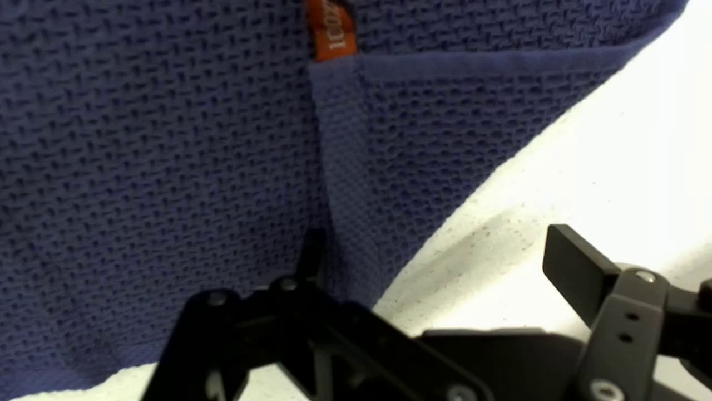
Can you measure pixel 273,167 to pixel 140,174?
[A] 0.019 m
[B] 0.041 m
[B]
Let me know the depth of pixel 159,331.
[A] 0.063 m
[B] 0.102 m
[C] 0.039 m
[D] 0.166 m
[D]
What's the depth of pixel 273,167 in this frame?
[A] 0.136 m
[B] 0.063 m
[A]
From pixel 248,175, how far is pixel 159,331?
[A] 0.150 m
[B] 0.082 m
[B]
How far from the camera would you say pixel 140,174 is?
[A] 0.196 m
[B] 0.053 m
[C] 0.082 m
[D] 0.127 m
[D]
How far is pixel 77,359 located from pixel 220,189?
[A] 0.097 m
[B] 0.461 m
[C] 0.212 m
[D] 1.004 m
[A]
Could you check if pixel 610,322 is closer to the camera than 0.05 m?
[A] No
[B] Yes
[A]
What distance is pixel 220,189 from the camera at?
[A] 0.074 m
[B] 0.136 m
[B]
